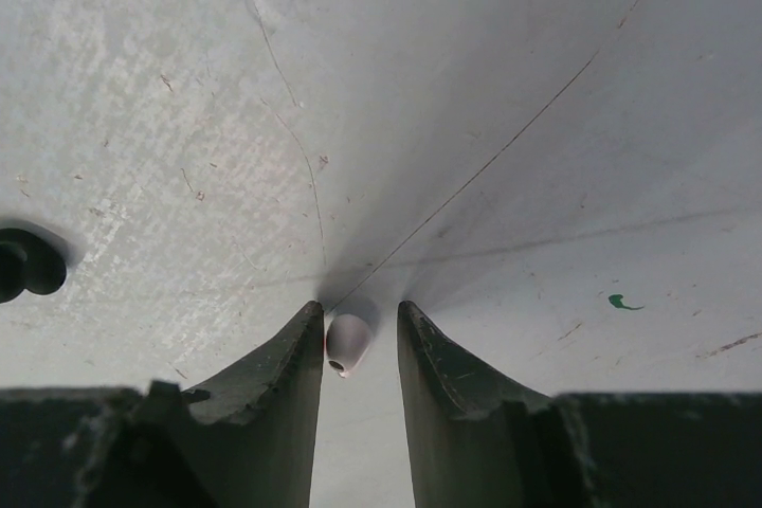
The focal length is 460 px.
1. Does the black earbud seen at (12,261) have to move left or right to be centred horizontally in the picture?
right
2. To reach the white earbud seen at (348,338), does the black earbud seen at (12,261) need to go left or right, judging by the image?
right
